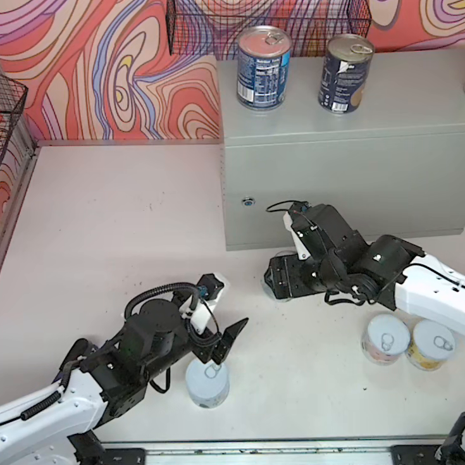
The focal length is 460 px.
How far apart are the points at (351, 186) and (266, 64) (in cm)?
33.7
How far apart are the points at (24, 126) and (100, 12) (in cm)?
39.3
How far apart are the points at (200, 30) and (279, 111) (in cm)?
36.5
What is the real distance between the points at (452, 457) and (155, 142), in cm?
95.2
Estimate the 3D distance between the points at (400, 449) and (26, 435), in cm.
59.1
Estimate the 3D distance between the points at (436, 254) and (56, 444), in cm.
82.6
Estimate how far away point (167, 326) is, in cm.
62.0
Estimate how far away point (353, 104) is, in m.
0.784
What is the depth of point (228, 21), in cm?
104.1
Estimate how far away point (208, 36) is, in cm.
105.4
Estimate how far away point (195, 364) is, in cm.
80.6
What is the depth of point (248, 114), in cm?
79.7
